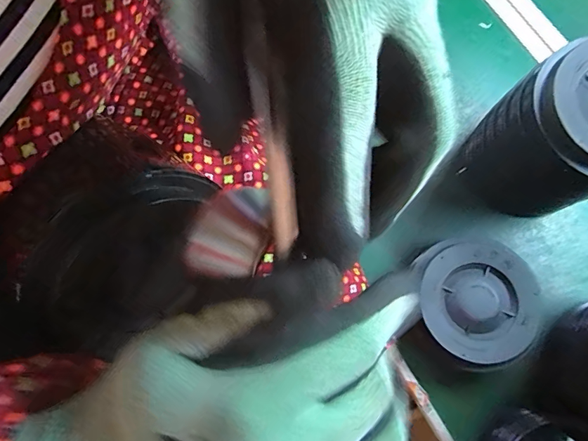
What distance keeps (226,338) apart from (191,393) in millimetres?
20

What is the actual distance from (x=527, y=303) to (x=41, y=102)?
15.96 inches

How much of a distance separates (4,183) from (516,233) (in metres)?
0.449

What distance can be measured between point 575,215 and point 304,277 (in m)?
0.431

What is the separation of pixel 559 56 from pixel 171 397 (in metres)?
0.377

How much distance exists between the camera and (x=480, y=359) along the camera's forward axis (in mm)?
353

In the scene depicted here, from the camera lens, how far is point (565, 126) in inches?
12.03

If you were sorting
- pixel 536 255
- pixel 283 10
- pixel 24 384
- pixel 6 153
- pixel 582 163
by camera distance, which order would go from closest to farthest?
pixel 283 10 < pixel 24 384 < pixel 6 153 < pixel 582 163 < pixel 536 255

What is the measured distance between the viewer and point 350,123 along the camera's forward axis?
0.352 ft

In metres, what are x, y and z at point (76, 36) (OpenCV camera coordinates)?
(-0.113, -0.095, 0.208)

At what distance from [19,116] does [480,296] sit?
1.242 feet

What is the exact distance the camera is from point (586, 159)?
305 mm

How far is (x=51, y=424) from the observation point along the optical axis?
0.487 ft

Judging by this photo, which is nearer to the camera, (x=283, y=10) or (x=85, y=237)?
(x=283, y=10)

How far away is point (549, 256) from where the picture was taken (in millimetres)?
423

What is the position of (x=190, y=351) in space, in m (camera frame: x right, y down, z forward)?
(-0.036, 0.045, 0.138)

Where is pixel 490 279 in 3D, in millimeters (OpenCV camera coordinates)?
(185, 56, 379)

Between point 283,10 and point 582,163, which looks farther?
point 582,163

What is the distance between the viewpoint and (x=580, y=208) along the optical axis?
17.18 inches

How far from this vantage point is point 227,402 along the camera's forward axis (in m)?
0.123

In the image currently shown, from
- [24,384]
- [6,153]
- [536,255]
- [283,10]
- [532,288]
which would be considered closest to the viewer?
[283,10]

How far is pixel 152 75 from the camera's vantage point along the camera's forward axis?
34.8 centimetres
